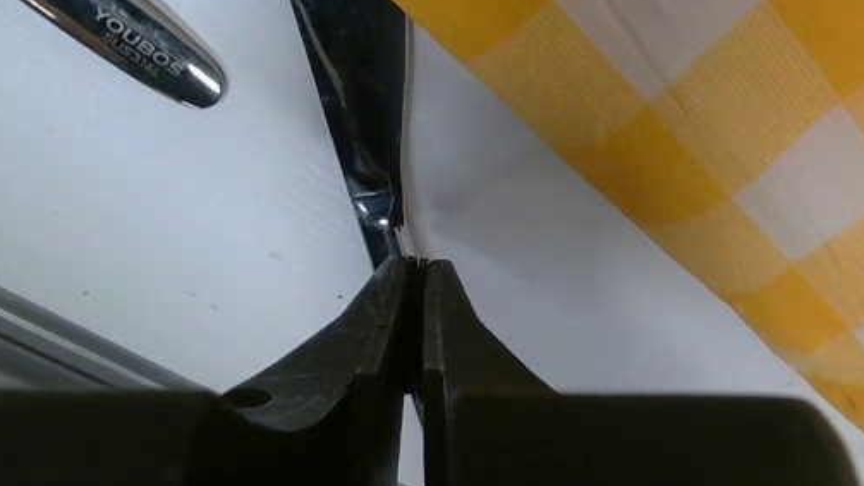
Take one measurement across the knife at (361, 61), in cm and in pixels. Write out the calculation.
Real size: about 2.0 cm
Opposite edges: (314, 77), (406, 48)
Size in pixels = sqrt((406 - 314)^2 + (77 - 48)^2) = 96 px
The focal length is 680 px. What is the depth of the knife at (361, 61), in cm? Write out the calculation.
Distance from the camera = focal length * real size / size in pixels = 680 * 2.0 / 96 = 14.2 cm
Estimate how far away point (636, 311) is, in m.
0.179
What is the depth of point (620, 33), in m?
0.112
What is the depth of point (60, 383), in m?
0.201
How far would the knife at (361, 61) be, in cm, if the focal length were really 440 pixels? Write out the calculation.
Distance from the camera = focal length * real size / size in pixels = 440 * 2.0 / 96 = 9.2 cm
